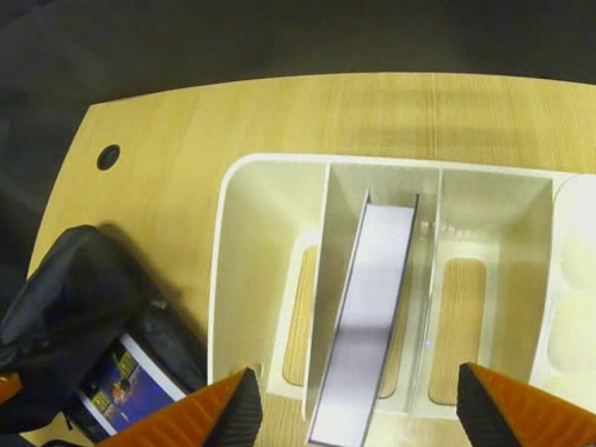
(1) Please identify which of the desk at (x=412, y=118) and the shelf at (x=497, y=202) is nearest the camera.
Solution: the shelf
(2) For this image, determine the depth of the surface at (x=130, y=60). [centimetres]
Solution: approximately 52.2 cm
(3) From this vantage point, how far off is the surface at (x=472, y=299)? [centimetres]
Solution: approximately 36.3 cm
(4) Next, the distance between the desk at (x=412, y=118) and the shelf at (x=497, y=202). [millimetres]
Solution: approximately 223 mm
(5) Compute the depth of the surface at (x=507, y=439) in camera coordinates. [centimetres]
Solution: approximately 8.1 cm
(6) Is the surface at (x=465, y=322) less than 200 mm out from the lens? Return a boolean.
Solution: false
